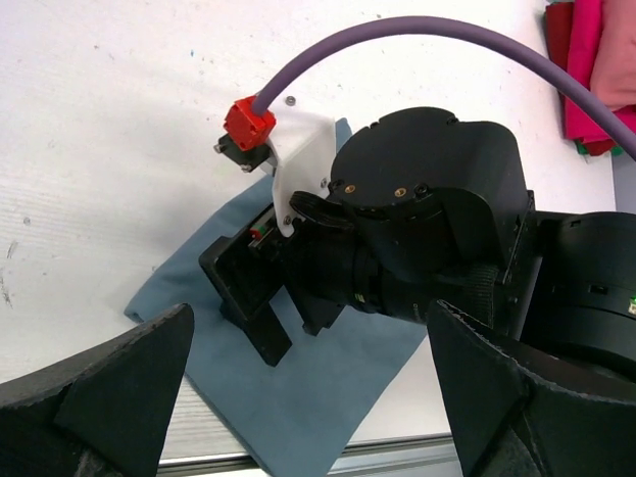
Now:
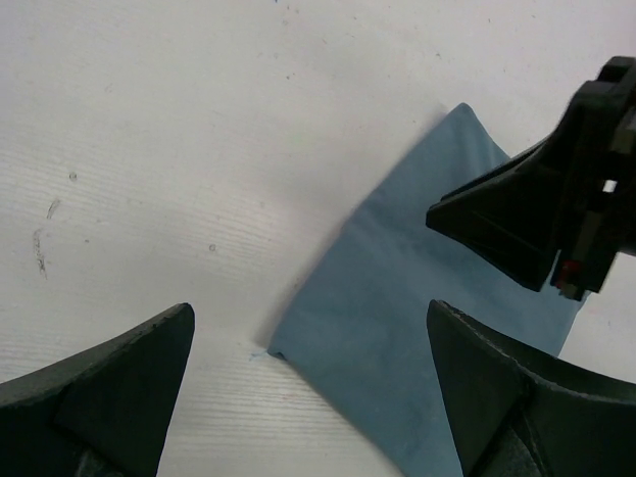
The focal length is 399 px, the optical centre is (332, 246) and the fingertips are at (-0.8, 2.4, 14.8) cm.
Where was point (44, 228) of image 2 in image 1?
[6, 267]
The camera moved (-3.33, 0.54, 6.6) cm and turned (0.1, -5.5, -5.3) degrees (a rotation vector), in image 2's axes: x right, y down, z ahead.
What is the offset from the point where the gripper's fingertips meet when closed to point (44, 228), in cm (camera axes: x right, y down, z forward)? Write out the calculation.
In image 1: (6, 267)
Lens distortion: small, but the parallax is too slight for a reliable depth
Depth by eye ≈ 22.9 cm
Right of the camera ≈ -16.8 cm
Down from the camera ≈ -1.1 cm
From the fingertips = (right, down, depth) - fingertips = (-16.8, -1.1, 22.9) - (-0.8, 2.4, 14.8) = (-16.0, -3.5, 8.1) cm
Would the fingertips close on that exact spot? no
